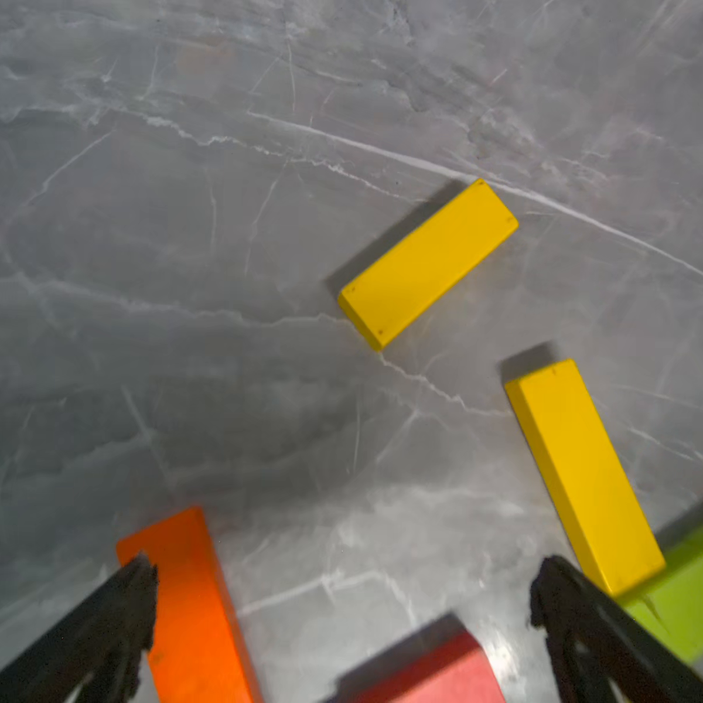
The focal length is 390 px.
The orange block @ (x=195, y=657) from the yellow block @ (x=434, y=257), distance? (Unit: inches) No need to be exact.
Around 7 in.
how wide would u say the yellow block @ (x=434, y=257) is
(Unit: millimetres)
Roughly 30 mm.
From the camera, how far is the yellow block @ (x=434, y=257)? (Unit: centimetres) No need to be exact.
Roughly 18 cm from the viewpoint.
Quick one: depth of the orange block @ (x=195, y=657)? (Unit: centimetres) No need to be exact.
I'd say 14 cm.
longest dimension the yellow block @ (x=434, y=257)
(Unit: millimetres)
Roughly 93 mm at its longest.
